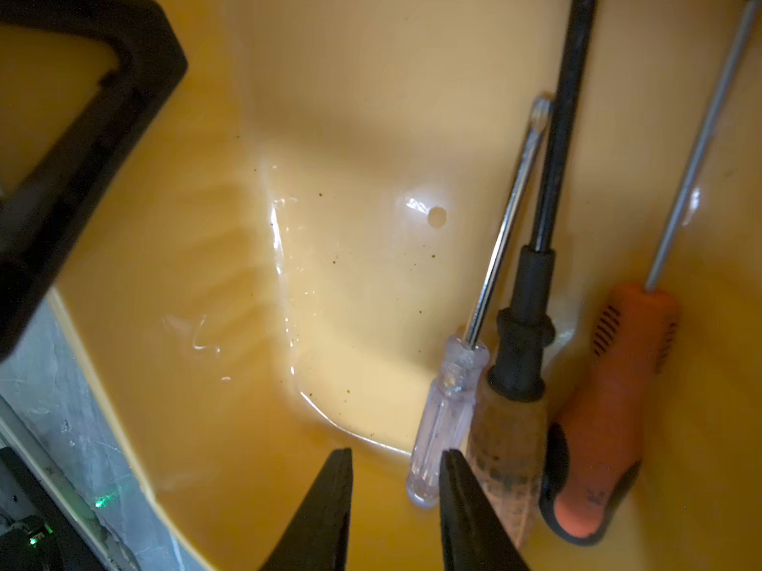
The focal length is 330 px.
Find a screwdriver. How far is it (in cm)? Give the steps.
Location: (452, 395)
Endpoints: (419, 505), (545, 97)
Size in the image = √((545 - 419)² + (505 - 97)²) = 427 px
Real size ≈ 14.4 cm
Depth = focal length × real size / size in the image = 330 × 14.4 / 427 = 11.1 cm
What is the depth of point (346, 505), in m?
0.081
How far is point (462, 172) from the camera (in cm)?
10.2
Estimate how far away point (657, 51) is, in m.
0.078
